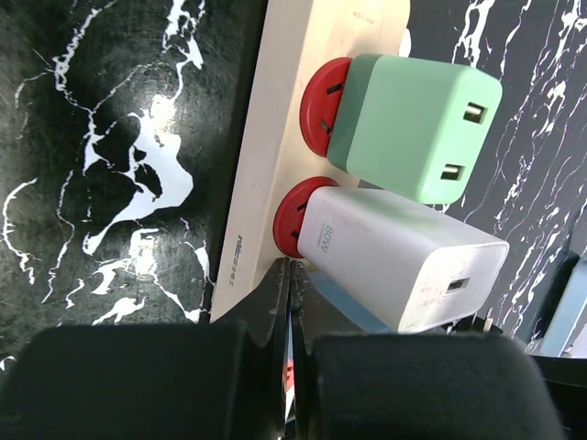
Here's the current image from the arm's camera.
Viewing this photo on a small screen that starts at the top and scrolls down, which of the white plug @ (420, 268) or the green adapter comes into view last?
A. the white plug B. the green adapter
A
If you swept your eyes down from the top edge of the picture, which of the green adapter or the white plug would you come to first?
A. the white plug B. the green adapter
B
As a diptych made by cutting this image in two, which panel omits the white plug, right or left?
A. right B. left
B
If the image were rotated 180 degrees, which side would the green adapter be on, right or left?
A. left B. right
A
